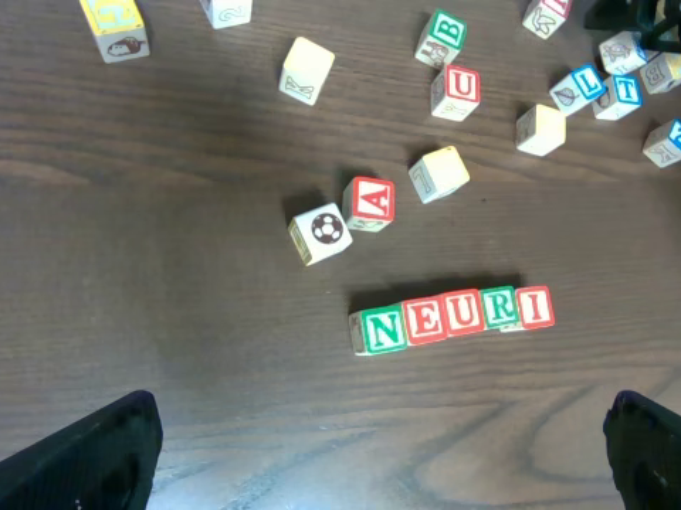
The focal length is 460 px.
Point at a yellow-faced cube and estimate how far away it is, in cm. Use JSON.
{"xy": [541, 122], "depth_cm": 38.5}
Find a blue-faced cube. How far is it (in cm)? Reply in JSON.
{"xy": [670, 139], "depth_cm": 43.5}
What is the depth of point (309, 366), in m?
0.311
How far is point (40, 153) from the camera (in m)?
0.284
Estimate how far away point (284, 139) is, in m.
0.339
